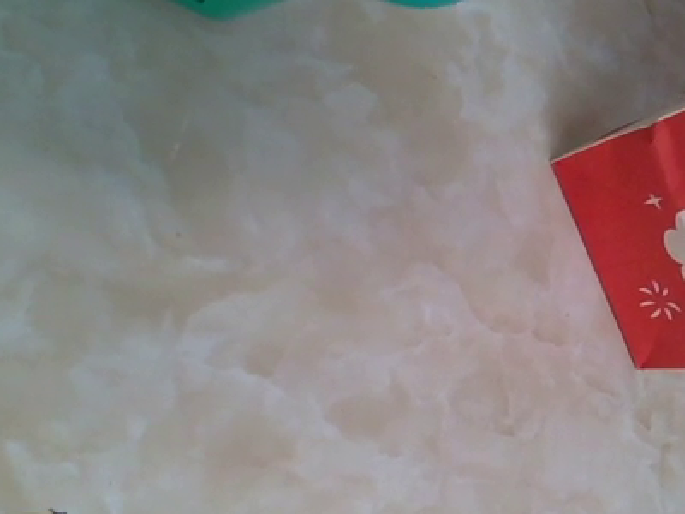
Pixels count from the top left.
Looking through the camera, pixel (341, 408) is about 23.9 cm away.
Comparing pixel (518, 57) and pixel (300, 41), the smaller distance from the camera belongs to pixel (300, 41).
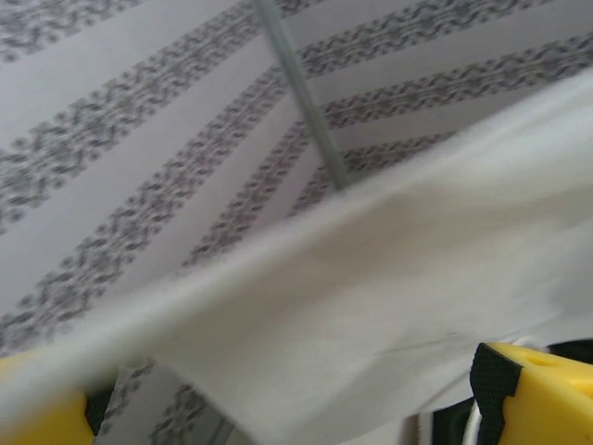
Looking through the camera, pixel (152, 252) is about 54.4 cm away.
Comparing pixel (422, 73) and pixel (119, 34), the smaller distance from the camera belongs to pixel (119, 34).
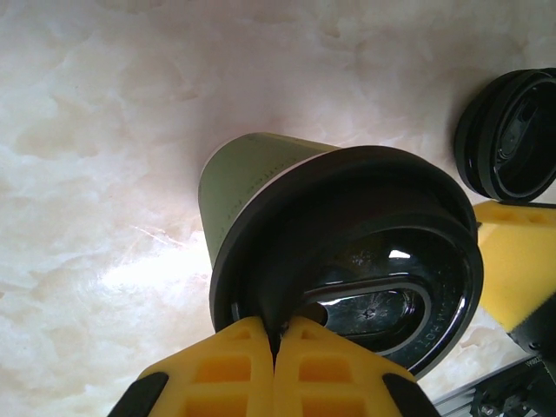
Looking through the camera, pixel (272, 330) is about 8.1 cm away.
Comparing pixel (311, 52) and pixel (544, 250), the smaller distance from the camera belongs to pixel (544, 250).
